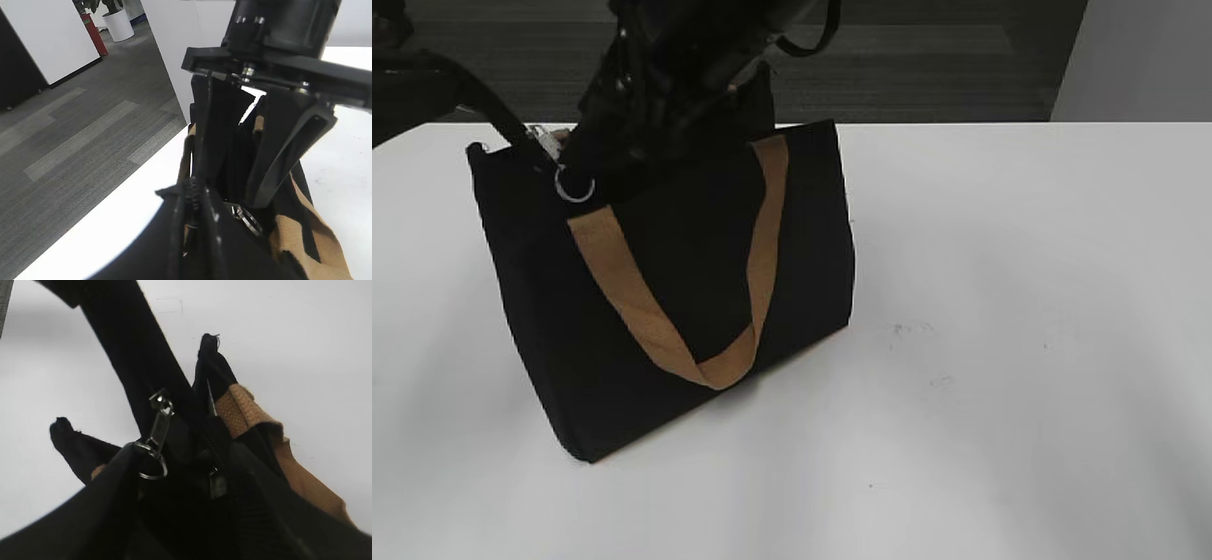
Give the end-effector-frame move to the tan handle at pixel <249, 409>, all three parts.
That's 3.2 cm to the right, 1.6 cm up and 2.5 cm forward.
